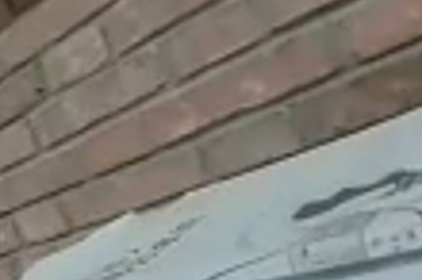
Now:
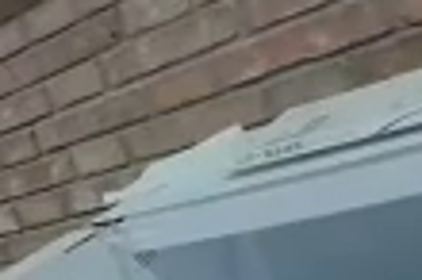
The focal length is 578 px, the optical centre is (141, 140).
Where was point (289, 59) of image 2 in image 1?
[223, 111]
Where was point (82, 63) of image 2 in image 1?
[13, 123]
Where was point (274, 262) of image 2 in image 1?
out of view
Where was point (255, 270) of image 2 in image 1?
out of view
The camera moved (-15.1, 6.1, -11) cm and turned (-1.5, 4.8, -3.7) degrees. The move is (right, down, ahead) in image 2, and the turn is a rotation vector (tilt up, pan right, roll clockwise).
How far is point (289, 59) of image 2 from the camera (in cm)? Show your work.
In image 1: (223, 111)
Lens distortion: small
Without the rotation = (223, 111) rotated by (1.5, -4.8, 3.7) degrees = (176, 100)
Shift in x = 176 − 289 = -113 px
Pixels from centre = 176 − 141 = 35 px
Depth = (focal length × move right − pixels from centre × move ahead) ÷ shift = (578 × (-15.1) − 35 × (-11)) ÷ (-113) = (-8727.8 − (-385)) ÷ (-113) = -8342.8 ÷ (-113) = 73.8 cm
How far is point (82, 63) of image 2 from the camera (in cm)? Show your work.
In image 1: (13, 123)
Lens distortion: small
Without the rotation = (13, 123) rotated by (1.5, -4.8, 3.7) degrees = (-37, 97)
Shift in x = -37 − 82 = -119 px
Pixels from centre = -37 − 141 = -178 px
Depth = (focal length × move right − pixels from centre × move ahead) ÷ shift = (578 × (-15.1) − (-178) × (-11)) ÷ (-119) = (-8727.8 − 1958) ÷ (-119) = -10685.8 ÷ (-119) = 89.8 cm
